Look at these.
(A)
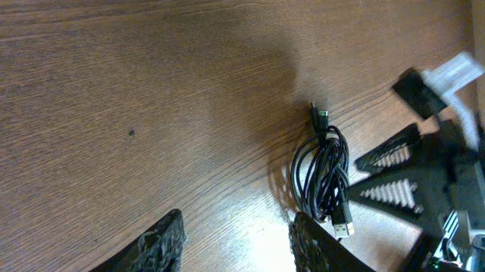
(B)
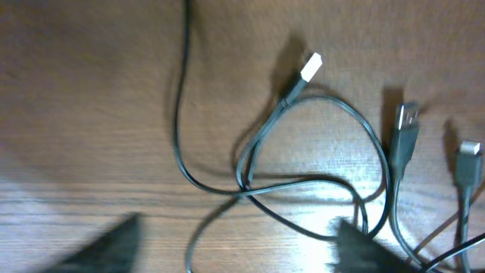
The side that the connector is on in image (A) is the right.
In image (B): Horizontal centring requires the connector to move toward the left.
